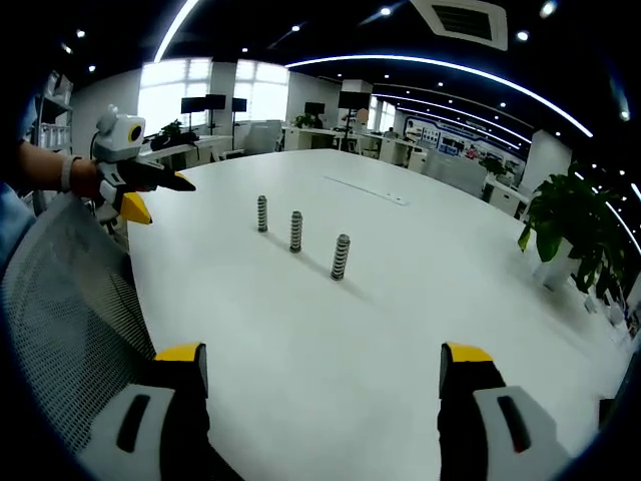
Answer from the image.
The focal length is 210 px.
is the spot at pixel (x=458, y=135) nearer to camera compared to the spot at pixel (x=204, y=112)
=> No.
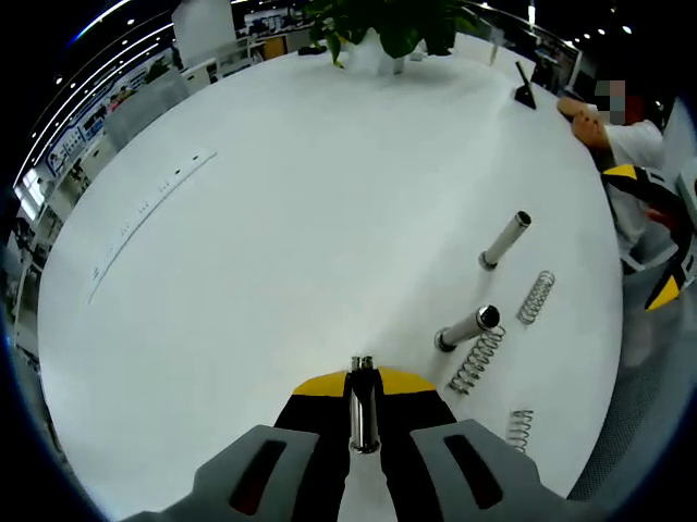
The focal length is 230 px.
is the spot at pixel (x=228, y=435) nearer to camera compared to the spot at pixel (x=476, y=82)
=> Yes.
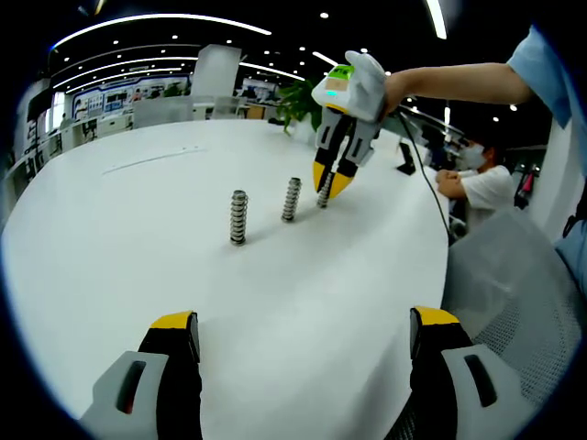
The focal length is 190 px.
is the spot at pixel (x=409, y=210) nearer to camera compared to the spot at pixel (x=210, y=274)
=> No.
